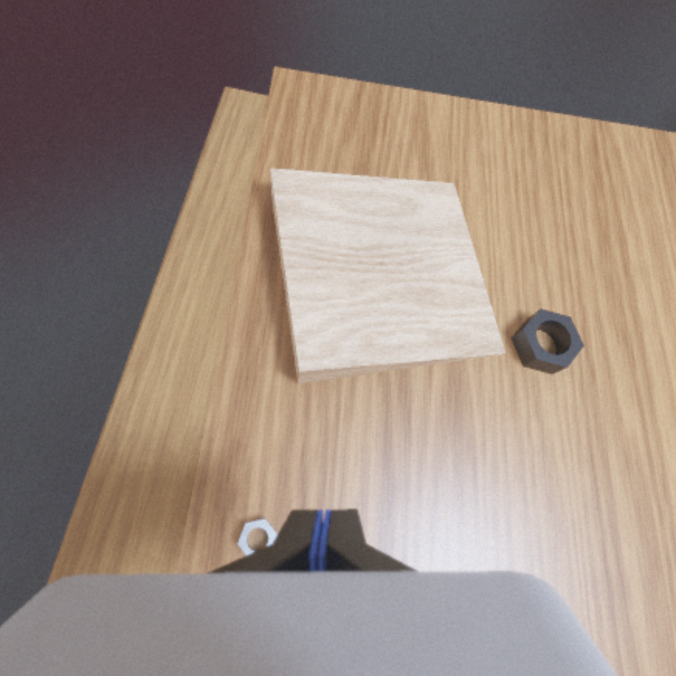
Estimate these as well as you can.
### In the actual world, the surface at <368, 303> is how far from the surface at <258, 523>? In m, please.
0.125

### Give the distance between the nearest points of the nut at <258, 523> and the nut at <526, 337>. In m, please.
0.166

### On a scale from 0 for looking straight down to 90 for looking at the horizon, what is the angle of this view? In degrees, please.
19

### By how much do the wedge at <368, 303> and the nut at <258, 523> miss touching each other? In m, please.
0.069

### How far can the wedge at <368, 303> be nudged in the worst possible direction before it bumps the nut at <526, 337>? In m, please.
0.006

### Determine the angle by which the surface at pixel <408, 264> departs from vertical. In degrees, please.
77

